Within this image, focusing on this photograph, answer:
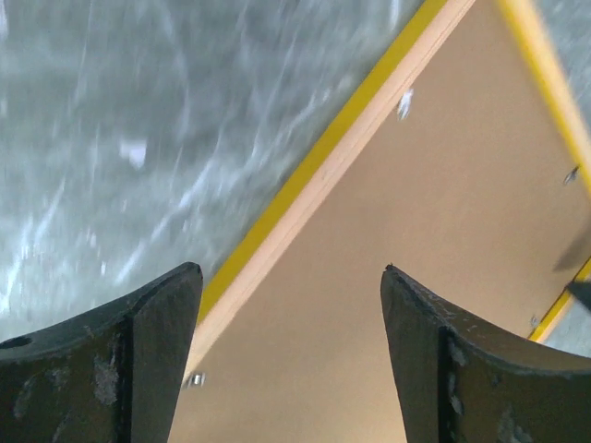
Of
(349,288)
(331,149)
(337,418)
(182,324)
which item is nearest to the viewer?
(182,324)

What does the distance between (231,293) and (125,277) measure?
0.193 feet

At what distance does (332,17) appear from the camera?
21.0 cm

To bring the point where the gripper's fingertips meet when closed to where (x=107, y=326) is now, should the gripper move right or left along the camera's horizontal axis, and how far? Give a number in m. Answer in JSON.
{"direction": "left", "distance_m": 0.038}

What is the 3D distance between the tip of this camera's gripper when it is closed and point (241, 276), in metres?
0.09

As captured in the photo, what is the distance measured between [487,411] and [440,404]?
0.02 meters

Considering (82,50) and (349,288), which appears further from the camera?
(349,288)

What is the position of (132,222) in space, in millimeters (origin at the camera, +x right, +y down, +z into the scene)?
(-82, 1, 203)

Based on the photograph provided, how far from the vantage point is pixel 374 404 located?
1.112ft

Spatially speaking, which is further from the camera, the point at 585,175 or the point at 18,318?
the point at 585,175

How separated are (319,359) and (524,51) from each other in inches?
10.22

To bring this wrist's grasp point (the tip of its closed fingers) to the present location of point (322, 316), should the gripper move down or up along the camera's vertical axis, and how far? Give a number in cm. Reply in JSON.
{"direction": "down", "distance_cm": 4.8}

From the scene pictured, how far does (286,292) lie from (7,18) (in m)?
0.19

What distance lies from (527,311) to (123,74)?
0.40 meters

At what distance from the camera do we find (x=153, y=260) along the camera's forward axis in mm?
214

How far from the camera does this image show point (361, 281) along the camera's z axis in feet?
0.92

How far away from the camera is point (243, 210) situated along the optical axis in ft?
0.74

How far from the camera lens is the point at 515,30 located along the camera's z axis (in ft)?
0.84

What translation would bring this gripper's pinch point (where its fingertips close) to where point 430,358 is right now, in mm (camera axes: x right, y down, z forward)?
(33, 13, -59)

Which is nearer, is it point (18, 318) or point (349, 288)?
point (18, 318)

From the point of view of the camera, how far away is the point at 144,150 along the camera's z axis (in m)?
0.19

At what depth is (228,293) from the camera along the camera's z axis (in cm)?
23.5

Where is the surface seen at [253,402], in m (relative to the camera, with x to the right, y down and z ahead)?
(-0.029, 0.128, 0.280)

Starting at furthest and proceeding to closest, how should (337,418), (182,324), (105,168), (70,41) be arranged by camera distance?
1. (337,418)
2. (105,168)
3. (70,41)
4. (182,324)

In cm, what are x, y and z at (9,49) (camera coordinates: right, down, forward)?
(-11.3, -6.8, 16.0)

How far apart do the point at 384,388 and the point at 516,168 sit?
0.688ft

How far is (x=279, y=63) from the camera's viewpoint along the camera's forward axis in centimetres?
20.6
